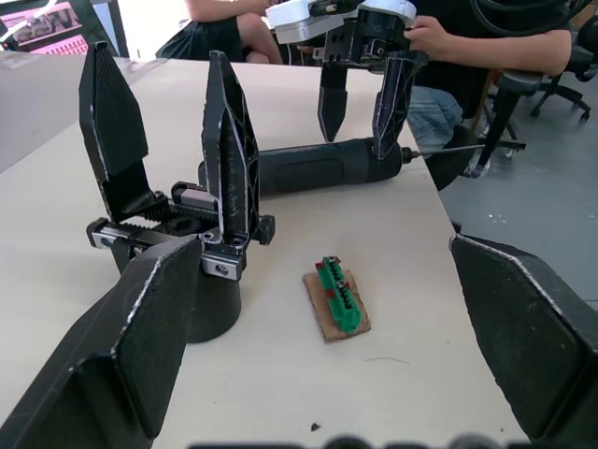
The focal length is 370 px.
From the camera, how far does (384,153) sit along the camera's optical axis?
0.998 feet

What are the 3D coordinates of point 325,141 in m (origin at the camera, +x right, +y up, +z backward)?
(0.027, 0.087, -0.396)

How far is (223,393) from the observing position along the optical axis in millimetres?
174

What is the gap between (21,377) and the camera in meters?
0.178

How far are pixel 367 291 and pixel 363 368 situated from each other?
0.053 metres

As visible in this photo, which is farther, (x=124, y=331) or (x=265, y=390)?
(x=265, y=390)

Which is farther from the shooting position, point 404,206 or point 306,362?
point 404,206

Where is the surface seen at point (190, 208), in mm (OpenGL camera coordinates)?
(-55, 8, -186)

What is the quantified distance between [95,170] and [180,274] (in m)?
0.100

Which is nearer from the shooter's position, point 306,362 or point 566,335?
point 566,335

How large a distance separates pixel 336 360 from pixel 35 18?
1073mm

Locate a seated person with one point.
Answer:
[486, 36]

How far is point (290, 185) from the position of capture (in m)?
0.302

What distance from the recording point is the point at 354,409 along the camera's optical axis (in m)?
0.169

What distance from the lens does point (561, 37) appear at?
2.636 ft

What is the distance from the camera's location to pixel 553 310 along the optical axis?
0.063 meters

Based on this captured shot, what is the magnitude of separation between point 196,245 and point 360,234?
191 millimetres

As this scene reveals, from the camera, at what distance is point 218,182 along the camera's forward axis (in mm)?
143
